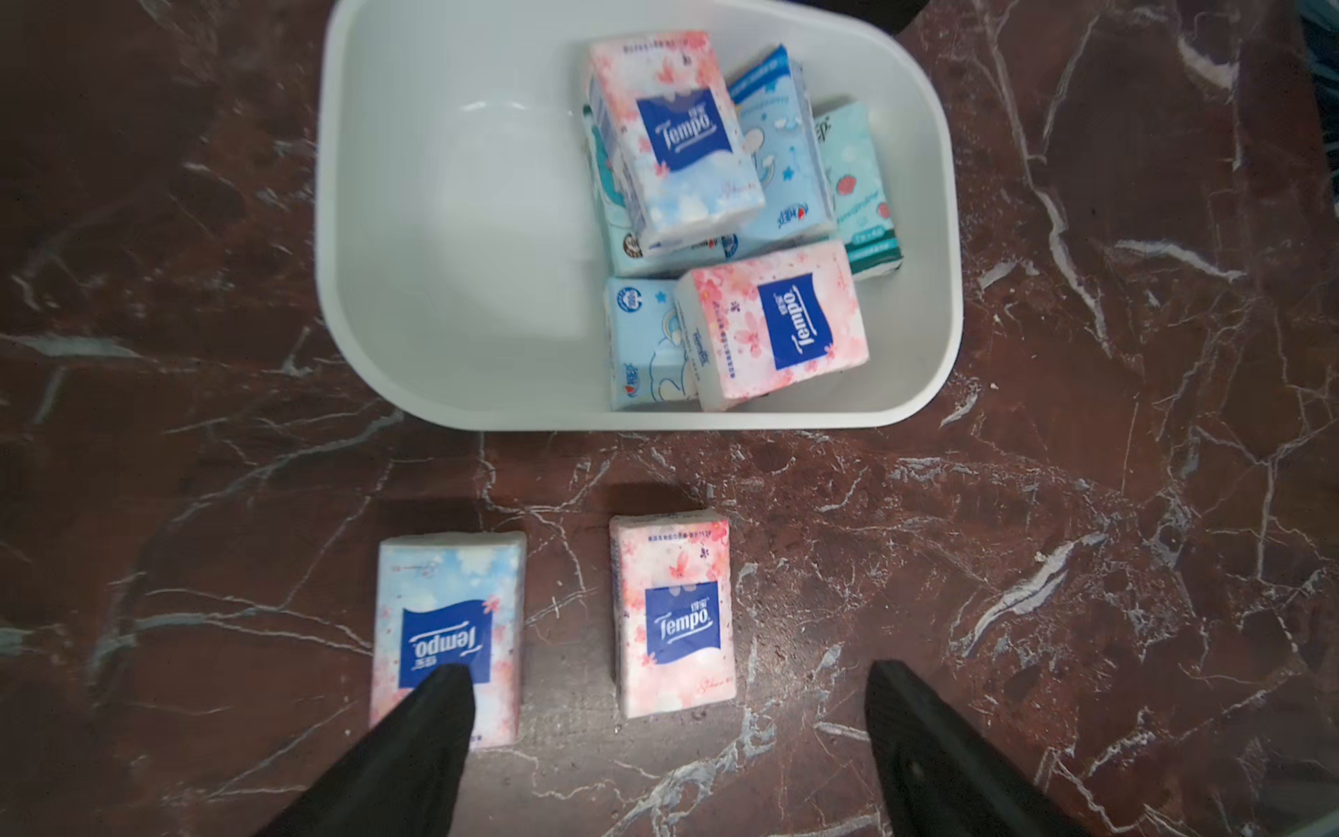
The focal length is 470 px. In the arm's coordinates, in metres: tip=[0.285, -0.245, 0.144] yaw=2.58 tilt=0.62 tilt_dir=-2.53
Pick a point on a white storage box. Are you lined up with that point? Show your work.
White storage box: at (462, 268)
Where the gripper would land if lowered straight down: (593, 558)
Gap right in the image ≈ -0.062 m
Gap up in the image ≈ 0.125 m
Image right, in the arm's axes = (cos(yaw), sin(yaw)) = (cos(2.58), sin(2.58)) = (-0.846, 0.533)
Image up, in the arm's axes = (-sin(yaw), cos(yaw)) = (-0.533, -0.846)
Move = gap right × image right + gap up × image up = -0.062 × (-0.846, 0.533) + 0.125 × (-0.533, -0.846) = (-0.014, -0.139) m
New position = tip + move = (0.285, -0.245) + (-0.014, -0.139) = (0.271, -0.384) m
Distance to move = √((-0.014)² + (-0.139)²) = 0.140 m
Lined up (within 0.02 m)? 0.140 ≥ 0.02, so no
